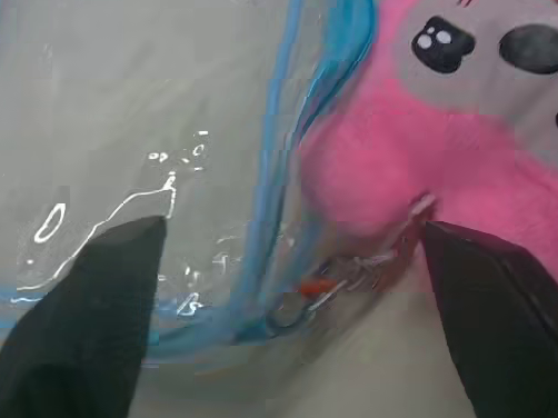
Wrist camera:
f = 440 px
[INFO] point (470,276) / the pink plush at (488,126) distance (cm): 4.4
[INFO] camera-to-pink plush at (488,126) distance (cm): 10.4
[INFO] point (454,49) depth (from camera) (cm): 11.0
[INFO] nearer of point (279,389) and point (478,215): point (478,215)
